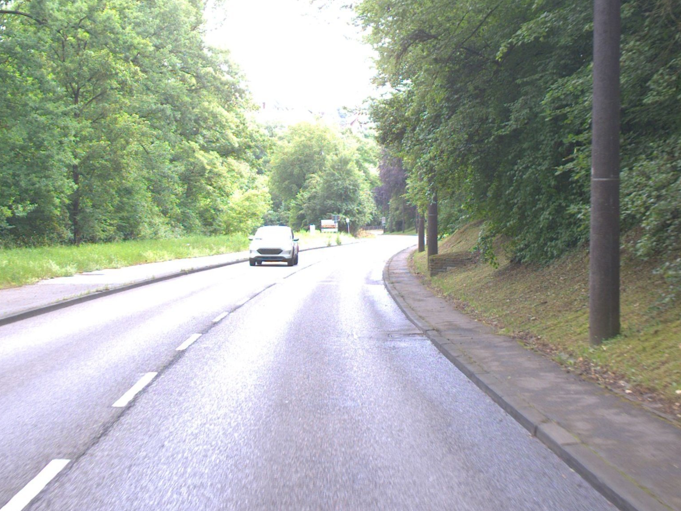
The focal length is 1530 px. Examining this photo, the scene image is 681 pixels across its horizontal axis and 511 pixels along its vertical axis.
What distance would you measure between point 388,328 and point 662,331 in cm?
821

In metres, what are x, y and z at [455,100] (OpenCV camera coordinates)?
(2.33, -3.12, 31.16)

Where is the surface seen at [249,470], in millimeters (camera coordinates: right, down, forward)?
(-587, 1383, 9903)

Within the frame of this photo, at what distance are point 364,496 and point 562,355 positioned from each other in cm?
890

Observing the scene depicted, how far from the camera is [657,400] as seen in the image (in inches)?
503

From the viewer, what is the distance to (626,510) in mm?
8344

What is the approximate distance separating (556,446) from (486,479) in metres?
1.40

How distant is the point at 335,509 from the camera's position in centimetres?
849

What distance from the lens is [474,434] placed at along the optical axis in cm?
1159

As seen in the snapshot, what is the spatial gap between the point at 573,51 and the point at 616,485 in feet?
58.9

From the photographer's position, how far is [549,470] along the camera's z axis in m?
9.83

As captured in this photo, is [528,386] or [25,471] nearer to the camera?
[25,471]

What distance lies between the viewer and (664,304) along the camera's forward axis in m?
18.3

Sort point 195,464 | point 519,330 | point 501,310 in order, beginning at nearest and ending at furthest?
point 195,464, point 519,330, point 501,310

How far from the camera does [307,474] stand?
9.66m

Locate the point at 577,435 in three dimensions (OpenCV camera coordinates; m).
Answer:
(1.66, 1.25, 10.77)

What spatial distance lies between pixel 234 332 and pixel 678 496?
49.3ft

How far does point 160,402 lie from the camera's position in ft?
44.4

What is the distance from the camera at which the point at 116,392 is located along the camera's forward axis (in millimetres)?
14298

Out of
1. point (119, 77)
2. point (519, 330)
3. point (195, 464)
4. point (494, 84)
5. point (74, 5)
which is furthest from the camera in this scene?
point (119, 77)

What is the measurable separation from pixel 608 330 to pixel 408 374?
221 cm

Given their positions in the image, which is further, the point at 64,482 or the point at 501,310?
the point at 501,310
